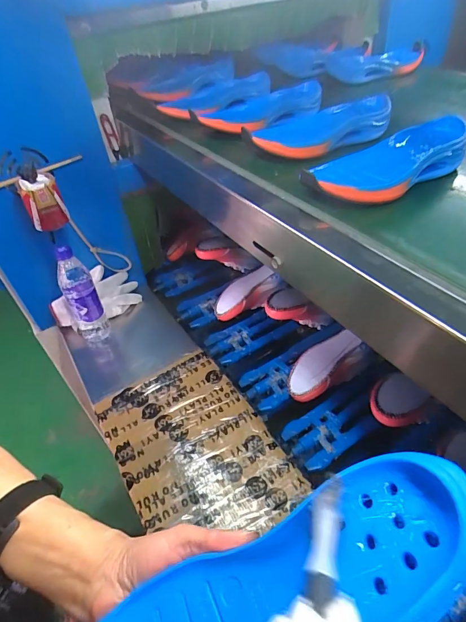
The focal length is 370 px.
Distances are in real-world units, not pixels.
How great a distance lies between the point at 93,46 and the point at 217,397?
66.2 centimetres

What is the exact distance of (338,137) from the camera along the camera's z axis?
1.811 feet

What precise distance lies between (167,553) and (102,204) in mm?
750

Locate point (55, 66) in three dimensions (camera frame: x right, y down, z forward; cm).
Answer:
(-33.0, -45.3, 69.4)

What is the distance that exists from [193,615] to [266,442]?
409 mm

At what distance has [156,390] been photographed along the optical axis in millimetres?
723

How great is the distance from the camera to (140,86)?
895 millimetres

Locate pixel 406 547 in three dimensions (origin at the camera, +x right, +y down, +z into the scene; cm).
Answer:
(9.6, 13.2, 20.8)

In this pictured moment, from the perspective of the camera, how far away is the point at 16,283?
0.80m

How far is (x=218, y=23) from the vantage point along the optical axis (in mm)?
771

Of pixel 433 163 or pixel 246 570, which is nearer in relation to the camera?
pixel 246 570

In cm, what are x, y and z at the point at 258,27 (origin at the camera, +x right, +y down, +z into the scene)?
(5.8, -65.4, 86.4)

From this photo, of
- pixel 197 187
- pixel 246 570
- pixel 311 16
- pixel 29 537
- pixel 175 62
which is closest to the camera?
pixel 246 570

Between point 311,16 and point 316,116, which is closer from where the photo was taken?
point 316,116

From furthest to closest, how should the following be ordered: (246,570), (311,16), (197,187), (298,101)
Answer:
(311,16), (298,101), (197,187), (246,570)

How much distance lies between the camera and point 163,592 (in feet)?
0.79

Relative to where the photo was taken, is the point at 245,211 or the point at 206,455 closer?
the point at 245,211

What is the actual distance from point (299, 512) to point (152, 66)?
0.86 meters

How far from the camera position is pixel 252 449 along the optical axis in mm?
626

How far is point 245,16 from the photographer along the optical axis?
822 millimetres

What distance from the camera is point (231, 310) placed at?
0.88 m

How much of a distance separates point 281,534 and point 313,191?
0.35 m

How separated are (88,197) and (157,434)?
1.742 feet
